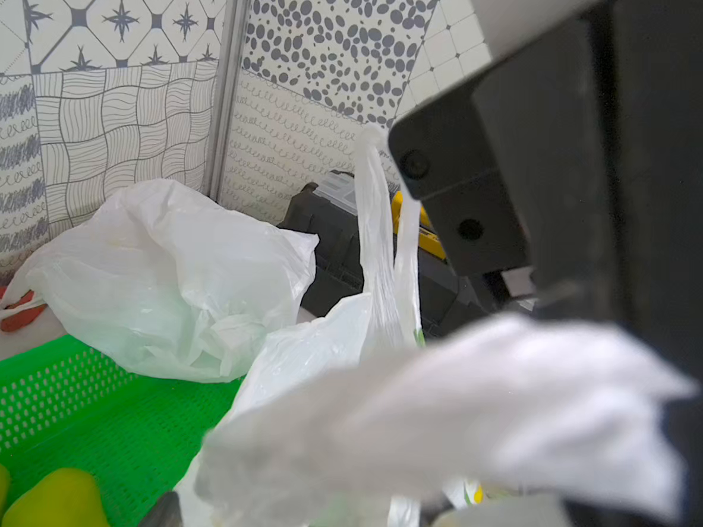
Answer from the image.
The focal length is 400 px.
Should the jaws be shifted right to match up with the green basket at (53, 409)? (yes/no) no
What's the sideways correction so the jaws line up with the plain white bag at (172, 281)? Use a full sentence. Relative to the jaws, the side-to-side position of the plain white bag at (172, 281) is 14.9 cm to the left.
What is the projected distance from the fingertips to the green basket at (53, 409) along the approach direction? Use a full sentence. In the gripper's forward direction, the gap from the tips to the green basket at (53, 409) measures 25.3 cm.
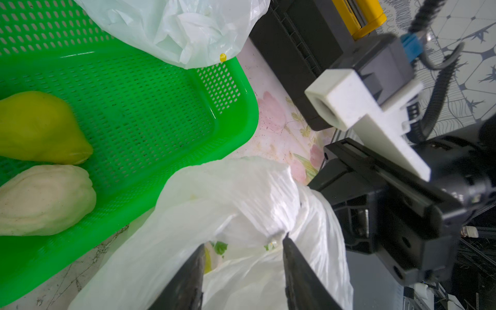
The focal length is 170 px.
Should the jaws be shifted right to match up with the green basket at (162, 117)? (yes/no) no
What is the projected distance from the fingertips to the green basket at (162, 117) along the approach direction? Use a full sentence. In the gripper's forward direction, the gap from the tips to the green basket at (162, 117) measures 23.3 cm.
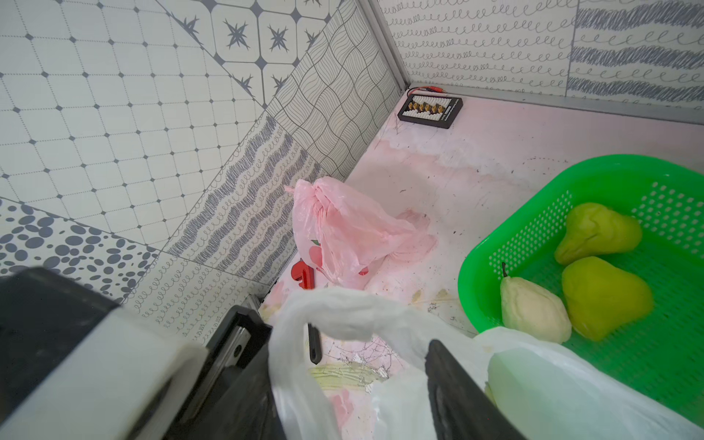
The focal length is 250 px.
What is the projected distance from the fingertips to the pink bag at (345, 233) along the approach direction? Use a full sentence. In the gripper's forward direction, the gap from the tips to the pink bag at (345, 233) measures 30.5 cm.
